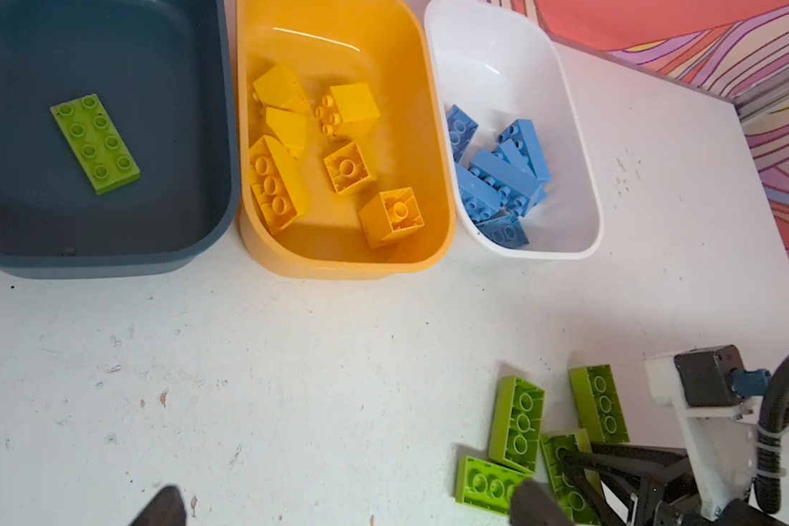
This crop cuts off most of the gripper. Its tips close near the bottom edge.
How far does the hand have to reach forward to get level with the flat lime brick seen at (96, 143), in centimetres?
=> About 26.7 centimetres
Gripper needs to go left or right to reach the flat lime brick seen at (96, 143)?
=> Left
